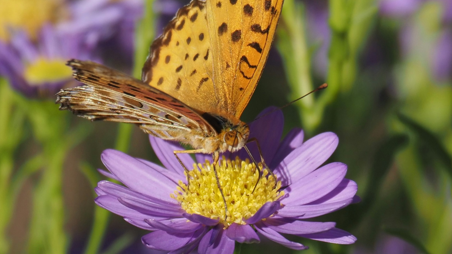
Prompt: From the camera, how far is the purple daisy flower at (x=244, y=191) in mm?
Response: About 167 millimeters

Prompt: How far is it from pixel (x=270, y=152) over to the yellow disc floret at (x=230, y=186) in mm?
Response: About 8 millimeters

Prompt: So how far away from us is the orange butterfly in this picture in mm?
Response: About 178 millimeters

